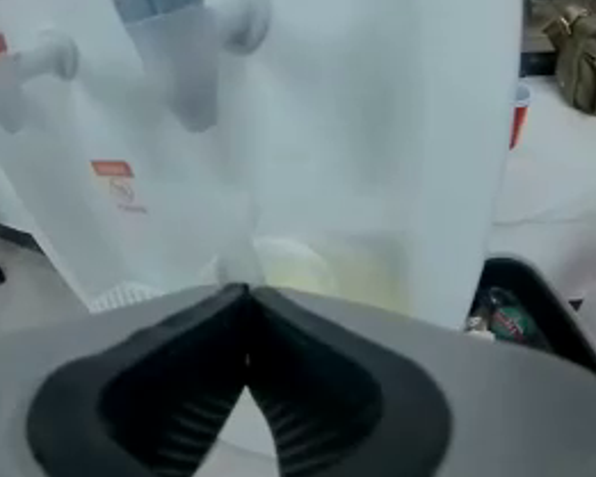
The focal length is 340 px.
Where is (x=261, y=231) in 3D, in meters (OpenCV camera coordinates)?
(-0.020, -0.003, 0.192)

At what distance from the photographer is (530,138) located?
0.474m

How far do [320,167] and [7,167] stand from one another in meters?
0.211

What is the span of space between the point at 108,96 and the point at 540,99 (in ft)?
2.160

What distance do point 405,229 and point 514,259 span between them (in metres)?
0.476

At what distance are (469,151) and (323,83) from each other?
0.056 meters

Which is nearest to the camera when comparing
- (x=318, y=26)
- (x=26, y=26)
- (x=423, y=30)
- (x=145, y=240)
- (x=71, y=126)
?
(x=423, y=30)

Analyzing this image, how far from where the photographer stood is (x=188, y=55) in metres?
0.080

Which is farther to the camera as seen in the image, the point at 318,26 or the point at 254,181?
the point at 254,181

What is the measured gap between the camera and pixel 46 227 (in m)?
0.227

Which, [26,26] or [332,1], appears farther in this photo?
[26,26]

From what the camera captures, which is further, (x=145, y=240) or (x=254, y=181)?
(x=145, y=240)

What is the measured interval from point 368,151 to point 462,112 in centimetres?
4.5

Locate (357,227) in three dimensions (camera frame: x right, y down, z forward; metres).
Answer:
(0.027, -0.005, 0.163)

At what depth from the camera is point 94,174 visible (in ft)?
0.666

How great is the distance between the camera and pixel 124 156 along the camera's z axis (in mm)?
183

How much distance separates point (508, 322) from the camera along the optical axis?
525 millimetres

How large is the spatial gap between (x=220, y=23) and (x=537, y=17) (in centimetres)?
68.1

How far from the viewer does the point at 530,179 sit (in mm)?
453

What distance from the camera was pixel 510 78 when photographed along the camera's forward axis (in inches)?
3.26

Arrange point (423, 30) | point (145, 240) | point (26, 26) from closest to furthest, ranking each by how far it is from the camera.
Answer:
point (423, 30) < point (26, 26) < point (145, 240)

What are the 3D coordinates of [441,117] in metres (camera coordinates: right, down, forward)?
(0.045, -0.034, 0.098)

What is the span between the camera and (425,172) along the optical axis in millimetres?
115
